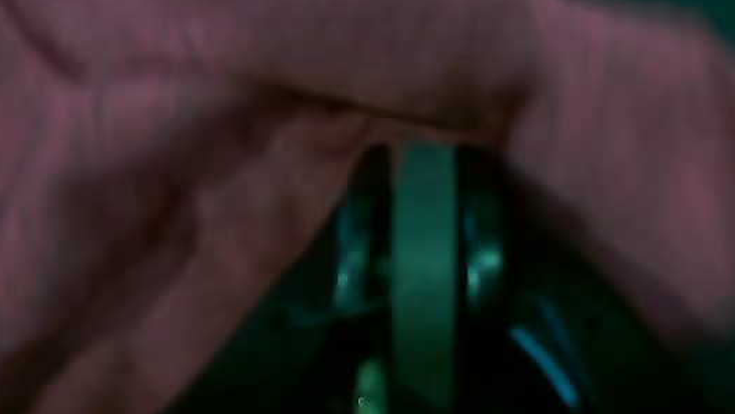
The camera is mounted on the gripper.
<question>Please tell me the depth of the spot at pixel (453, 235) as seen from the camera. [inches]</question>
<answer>The camera is 3.6 in from the spot at pixel (453, 235).</answer>
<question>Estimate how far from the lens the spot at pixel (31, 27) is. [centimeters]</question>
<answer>Roughly 16.4 cm.</answer>
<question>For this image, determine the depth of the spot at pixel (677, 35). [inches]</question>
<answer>About 4.6 in from the camera.</answer>
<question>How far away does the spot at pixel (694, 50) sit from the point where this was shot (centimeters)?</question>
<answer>Depth: 11.5 cm.</answer>
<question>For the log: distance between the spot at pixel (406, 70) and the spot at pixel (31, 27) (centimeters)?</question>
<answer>Around 8.5 cm, point to point.</answer>
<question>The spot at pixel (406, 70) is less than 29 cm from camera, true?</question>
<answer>Yep.</answer>
